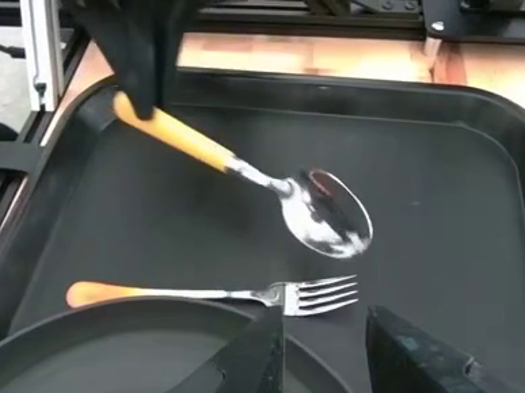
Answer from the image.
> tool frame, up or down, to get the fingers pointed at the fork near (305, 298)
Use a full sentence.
For pointing at the fork near (305, 298), the required vertical shift in the gripper frame is down.
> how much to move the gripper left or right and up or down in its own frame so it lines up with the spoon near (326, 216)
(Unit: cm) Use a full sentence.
Aligning the claw with the spoon near (326, 216) in the gripper's frame takes 1.2cm right and 2.3cm down.
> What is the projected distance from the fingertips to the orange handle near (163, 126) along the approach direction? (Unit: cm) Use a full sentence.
In the pointing direction, the distance still to close between the jaws and the orange handle near (163, 126) is 17.7cm.
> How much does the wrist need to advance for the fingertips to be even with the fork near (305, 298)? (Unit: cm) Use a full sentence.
In the pointing direction, the distance still to close between the jaws and the fork near (305, 298) is 14.1cm.
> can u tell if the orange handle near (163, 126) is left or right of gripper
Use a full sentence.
Compared with the jaws, the orange handle near (163, 126) is off to the left.
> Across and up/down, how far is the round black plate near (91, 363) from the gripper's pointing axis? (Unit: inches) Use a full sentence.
The in-plane displacement from the gripper axis to the round black plate near (91, 363) amounts to 4.7in left and 3.5in down.
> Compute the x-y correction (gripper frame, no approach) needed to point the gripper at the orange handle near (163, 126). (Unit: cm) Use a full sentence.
The in-plane displacement from the gripper axis to the orange handle near (163, 126) amounts to 8.7cm left and 3.1cm up.
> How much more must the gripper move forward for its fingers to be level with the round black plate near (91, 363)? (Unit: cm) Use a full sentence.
The remaining forward travel before the fingers are even with the round black plate near (91, 363) is 10.4cm.
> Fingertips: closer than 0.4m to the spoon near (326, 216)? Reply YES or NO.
YES.
